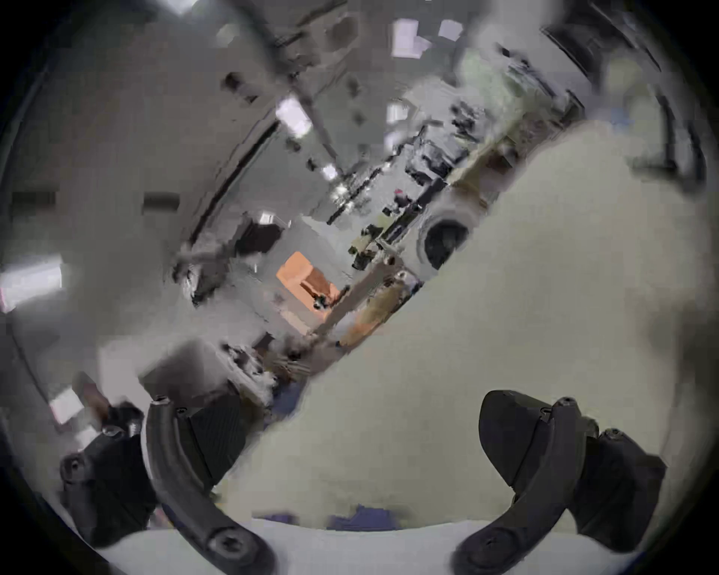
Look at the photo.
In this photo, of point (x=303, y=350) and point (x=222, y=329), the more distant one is point (x=303, y=350).
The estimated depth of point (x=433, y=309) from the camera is 2.1 feet.
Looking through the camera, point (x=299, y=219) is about 19.9 feet away.
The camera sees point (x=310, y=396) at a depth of 2.8 feet.
